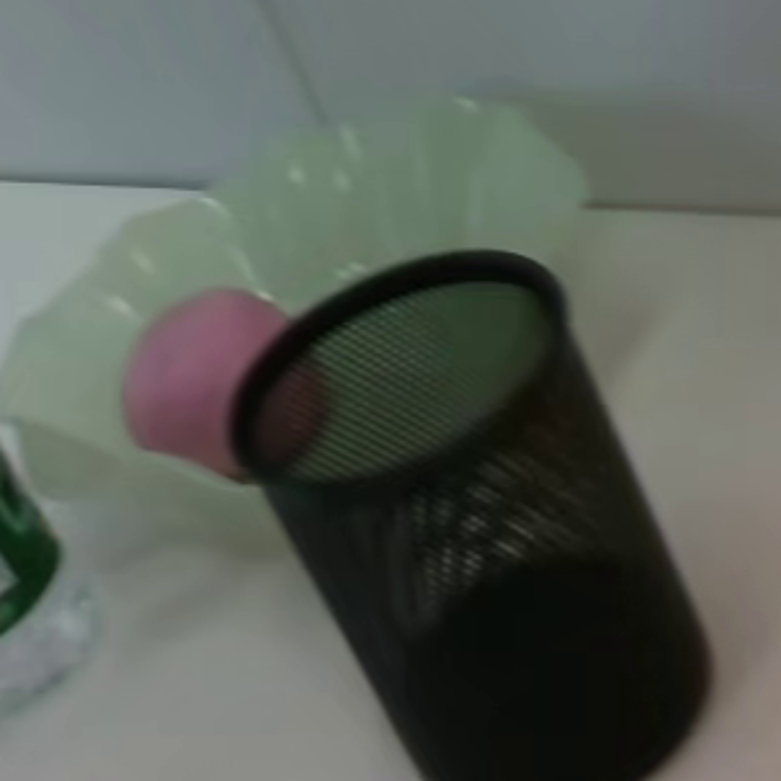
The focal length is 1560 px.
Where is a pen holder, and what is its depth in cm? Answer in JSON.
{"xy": [496, 442], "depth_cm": 31.2}
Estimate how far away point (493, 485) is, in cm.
31.7
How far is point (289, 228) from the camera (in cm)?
60.7
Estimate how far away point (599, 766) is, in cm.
34.5
